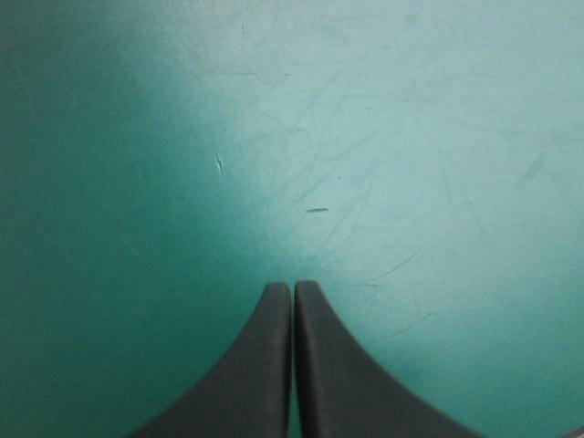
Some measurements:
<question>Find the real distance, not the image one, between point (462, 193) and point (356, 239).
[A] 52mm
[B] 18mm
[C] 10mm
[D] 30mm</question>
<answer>[A]</answer>
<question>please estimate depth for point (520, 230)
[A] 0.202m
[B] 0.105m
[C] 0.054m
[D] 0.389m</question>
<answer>[A]</answer>
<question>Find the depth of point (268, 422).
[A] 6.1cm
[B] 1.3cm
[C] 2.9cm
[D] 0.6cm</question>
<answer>[A]</answer>
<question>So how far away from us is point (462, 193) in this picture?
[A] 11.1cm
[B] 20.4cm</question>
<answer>[B]</answer>
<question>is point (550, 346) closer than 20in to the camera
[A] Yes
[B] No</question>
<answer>[A]</answer>
